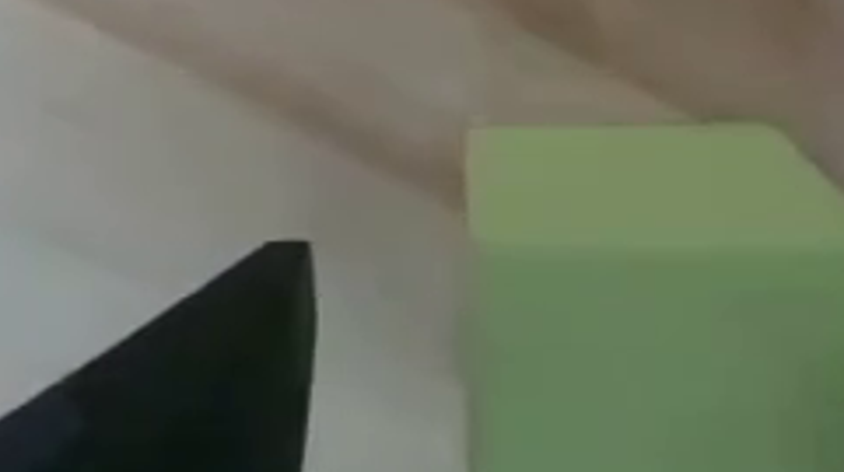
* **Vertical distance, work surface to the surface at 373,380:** 0cm
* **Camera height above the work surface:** 11cm
